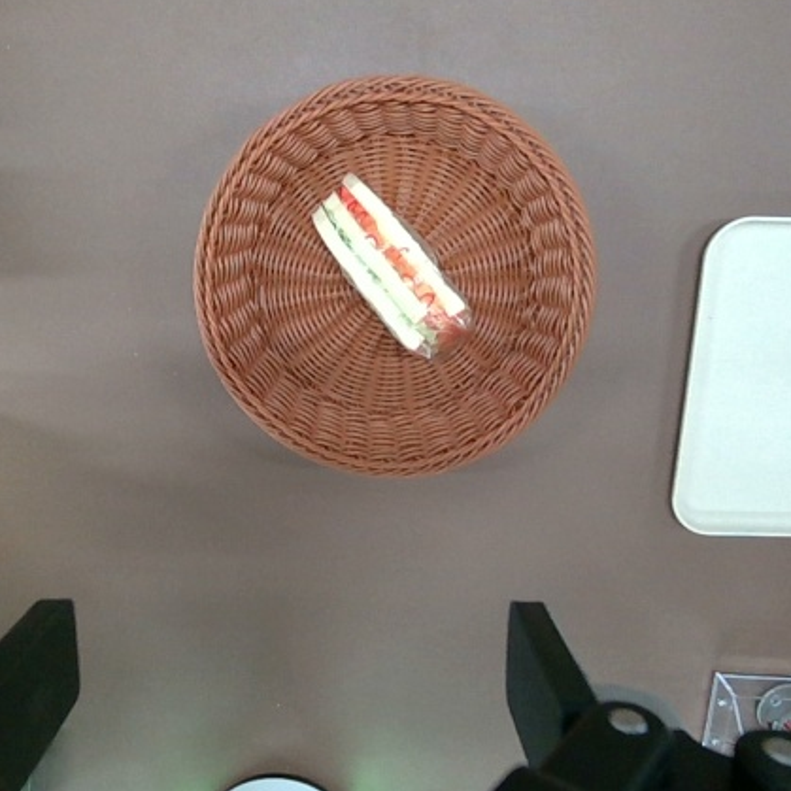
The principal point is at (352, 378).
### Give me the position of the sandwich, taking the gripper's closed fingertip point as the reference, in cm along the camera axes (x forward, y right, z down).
(32.5, 3.8, -12.5)

